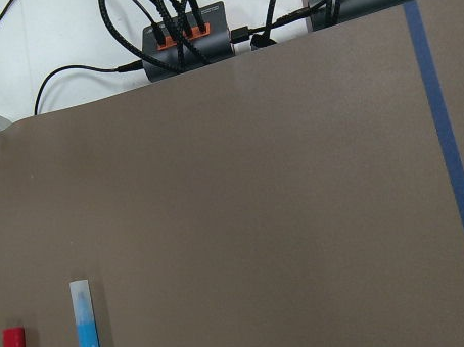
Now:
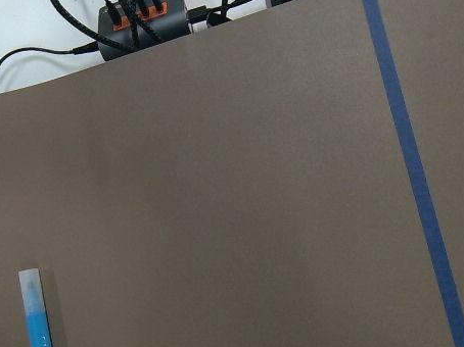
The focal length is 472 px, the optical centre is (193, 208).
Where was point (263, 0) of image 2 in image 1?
[303, 21]
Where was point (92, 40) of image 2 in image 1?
[137, 59]
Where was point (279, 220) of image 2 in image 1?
[325, 238]
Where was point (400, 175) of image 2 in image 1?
[445, 195]
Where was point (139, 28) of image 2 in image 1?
[185, 48]
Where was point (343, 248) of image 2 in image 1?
[389, 266]
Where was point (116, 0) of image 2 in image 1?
[160, 20]
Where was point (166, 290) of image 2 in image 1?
[212, 303]
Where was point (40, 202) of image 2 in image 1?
[90, 216]
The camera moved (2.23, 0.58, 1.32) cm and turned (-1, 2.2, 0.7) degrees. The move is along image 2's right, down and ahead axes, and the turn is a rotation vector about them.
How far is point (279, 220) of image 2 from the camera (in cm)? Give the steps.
Same point in image 1: (325, 238)
Lens distortion: small
Without the rotation = (325, 238) rotated by (1, -2.2, -0.7) degrees = (306, 228)
Disparity in x = 306 - 279 = 27 px
Pixels from centre = 306 - 193 = 113 px
Depth = (focal length × move right - pixels from centre × move ahead) / disparity = (472 × 2.23 - 113 × 1.32) / 27 = (1052.56 - 149.16) / 27 = 903.4 / 27 = 33.5 cm
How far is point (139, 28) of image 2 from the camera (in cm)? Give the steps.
Same point in image 1: (185, 48)
Lens distortion: small
Without the rotation = (185, 48) rotated by (1, -2.2, -0.7) degrees = (165, 39)
Disparity in x = 165 - 139 = 26 px
Pixels from centre = 165 - 193 = -28 px
Depth = (focal length × move right - pixels from centre × move ahead) / disparity = (472 × 2.23 - (-28) × 1.32) / 26 = (1052.56 - (-36.96)) / 26 = 1089.52 / 26 = 41.9 cm
